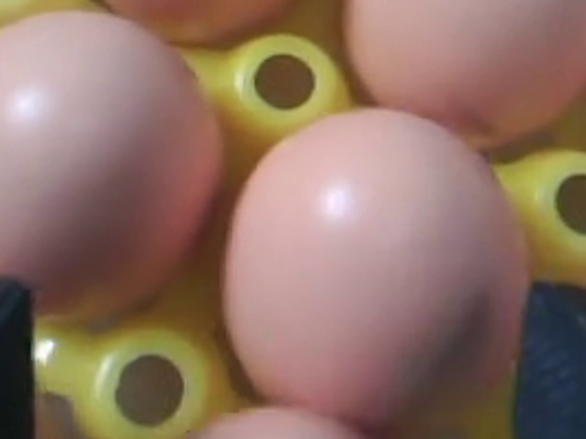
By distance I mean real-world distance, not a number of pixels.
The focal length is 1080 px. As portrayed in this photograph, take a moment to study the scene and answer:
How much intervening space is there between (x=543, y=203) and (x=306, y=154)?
44mm

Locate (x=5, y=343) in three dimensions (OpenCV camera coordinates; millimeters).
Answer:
(-28, 12, 108)

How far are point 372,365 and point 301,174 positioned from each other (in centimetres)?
2.5

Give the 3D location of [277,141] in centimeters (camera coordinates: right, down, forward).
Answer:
(-0.2, -1.2, 16.2)

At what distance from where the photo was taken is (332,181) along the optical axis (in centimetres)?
13.5

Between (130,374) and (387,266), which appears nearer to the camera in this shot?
(387,266)

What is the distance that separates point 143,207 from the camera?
0.142 meters

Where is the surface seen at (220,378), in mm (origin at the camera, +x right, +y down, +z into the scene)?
(-10, 22, 156)

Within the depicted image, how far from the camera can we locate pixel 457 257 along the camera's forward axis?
13.7 cm

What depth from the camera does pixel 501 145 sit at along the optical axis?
169 mm

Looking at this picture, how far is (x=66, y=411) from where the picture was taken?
0.152m

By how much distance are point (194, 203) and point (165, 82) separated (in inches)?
0.69

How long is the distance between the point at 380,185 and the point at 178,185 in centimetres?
2.8

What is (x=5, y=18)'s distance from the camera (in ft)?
0.529

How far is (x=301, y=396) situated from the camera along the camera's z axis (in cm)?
14.6

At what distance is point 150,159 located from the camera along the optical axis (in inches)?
5.55

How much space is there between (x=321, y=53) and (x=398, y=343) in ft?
0.160

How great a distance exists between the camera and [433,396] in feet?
0.471

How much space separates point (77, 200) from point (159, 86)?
18mm
